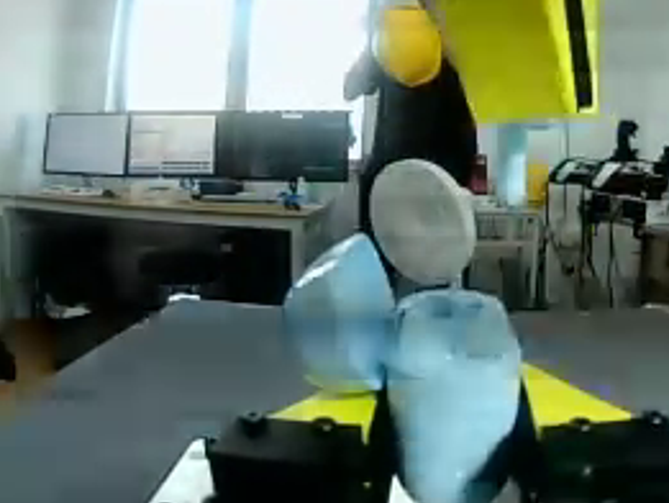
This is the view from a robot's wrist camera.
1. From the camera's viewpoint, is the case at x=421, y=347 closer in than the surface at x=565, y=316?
yes
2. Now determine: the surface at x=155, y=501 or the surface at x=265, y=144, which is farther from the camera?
the surface at x=265, y=144
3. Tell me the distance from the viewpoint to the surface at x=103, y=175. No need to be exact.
approximately 2.6 meters
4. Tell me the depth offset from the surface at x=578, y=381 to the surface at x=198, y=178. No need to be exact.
approximately 2.1 meters
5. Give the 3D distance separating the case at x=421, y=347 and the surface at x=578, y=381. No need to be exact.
approximately 0.4 meters
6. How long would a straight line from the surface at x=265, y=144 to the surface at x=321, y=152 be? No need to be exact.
approximately 0.3 meters
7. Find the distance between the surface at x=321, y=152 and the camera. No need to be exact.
approximately 2.5 meters
